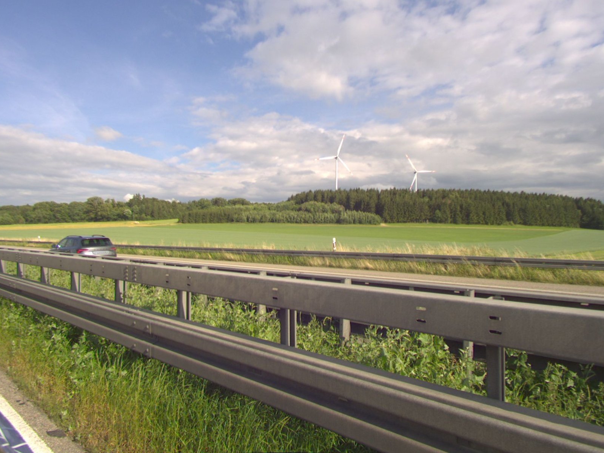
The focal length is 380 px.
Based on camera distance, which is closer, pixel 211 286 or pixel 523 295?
pixel 523 295

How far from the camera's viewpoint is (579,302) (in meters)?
9.08

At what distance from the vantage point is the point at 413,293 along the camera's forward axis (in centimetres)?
1043

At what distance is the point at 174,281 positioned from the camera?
13374 millimetres

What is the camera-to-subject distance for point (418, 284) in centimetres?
1206

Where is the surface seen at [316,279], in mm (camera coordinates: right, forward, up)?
(519, 13323, -1827)

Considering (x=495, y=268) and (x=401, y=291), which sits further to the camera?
(x=495, y=268)

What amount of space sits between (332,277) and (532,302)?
670 centimetres

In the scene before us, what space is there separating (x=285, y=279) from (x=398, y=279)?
395cm

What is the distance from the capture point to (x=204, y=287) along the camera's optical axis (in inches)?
466

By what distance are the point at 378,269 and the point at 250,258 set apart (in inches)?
339

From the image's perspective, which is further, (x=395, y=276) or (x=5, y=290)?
(x=395, y=276)

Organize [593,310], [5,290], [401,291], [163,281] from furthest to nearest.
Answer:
[163,281]
[401,291]
[593,310]
[5,290]

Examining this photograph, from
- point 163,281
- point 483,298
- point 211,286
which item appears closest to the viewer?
point 483,298

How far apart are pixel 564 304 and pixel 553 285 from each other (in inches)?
142

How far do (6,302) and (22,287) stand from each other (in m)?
1.22

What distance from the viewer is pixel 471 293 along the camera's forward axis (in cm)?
1022

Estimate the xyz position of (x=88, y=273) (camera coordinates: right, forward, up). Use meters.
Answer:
(-2.50, 4.31, -0.53)

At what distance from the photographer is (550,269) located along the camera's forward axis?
13.3 meters

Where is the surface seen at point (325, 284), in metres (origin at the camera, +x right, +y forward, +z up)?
(0.76, 12.17, -1.83)

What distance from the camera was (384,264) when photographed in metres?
16.8

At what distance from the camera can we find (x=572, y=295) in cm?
997

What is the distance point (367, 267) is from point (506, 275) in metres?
5.49
